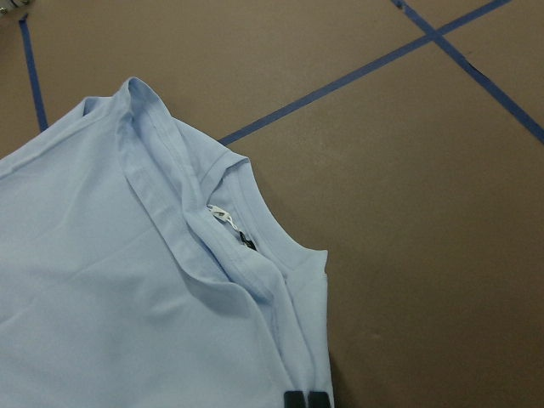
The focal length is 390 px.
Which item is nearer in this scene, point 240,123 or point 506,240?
point 506,240

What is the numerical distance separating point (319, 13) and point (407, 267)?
29.5cm

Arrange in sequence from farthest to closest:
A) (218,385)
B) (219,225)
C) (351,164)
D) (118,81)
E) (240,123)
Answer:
(118,81) → (240,123) → (351,164) → (219,225) → (218,385)

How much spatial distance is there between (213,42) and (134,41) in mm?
104

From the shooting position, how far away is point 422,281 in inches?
11.14

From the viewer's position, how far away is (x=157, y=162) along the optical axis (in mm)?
350

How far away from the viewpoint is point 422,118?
0.34 metres

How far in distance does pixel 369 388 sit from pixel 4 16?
2.131 feet

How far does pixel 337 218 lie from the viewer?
31.8cm

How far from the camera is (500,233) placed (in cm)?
28.7

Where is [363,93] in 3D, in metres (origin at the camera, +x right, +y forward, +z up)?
(0.085, 0.369, 0.102)

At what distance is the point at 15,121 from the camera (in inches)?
17.58

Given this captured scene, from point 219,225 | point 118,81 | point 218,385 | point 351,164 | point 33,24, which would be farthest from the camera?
point 33,24

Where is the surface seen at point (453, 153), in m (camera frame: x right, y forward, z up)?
(0.149, 0.324, 0.041)

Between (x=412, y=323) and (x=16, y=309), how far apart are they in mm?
312

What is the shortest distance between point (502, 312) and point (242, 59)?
0.33 meters

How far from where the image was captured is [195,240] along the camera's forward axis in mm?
309

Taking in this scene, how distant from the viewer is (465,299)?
0.891ft

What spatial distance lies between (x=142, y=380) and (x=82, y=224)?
142mm

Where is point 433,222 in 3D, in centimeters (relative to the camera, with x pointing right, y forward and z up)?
(12.3, 30.1, -1.5)

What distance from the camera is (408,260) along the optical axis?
0.29 m

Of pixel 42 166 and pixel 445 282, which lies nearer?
pixel 445 282

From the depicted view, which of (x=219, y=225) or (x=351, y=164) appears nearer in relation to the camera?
(x=219, y=225)
